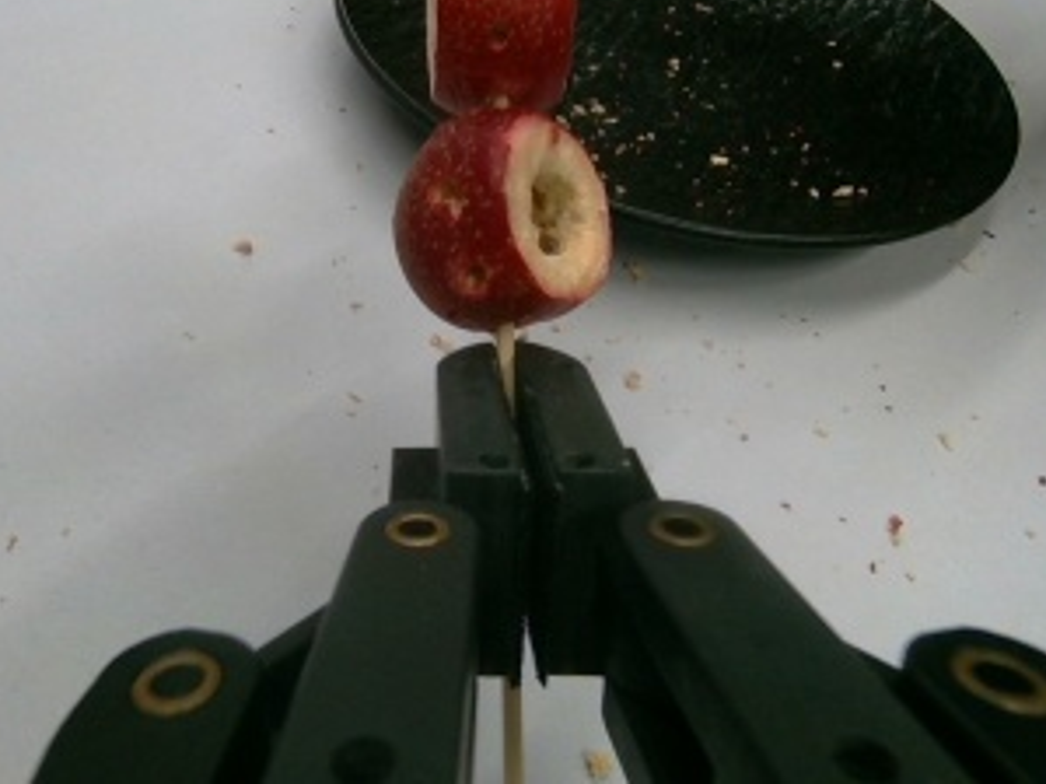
Based on the image, is the red fruit at pixel (x=502, y=201) less than 1.5 inches across? Format: JSON
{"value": true}
If the robot picked up the plate at pixel (x=788, y=110) and carried it to the red fruit at pixel (x=502, y=201), would that object end up farther from the camera or closer to it than where it started? Format: JSON
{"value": "closer"}
Horizontal direction for moving the red fruit at pixel (x=502, y=201) to the plate at pixel (x=788, y=110)? (left/right)
Format: JSON
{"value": "right"}
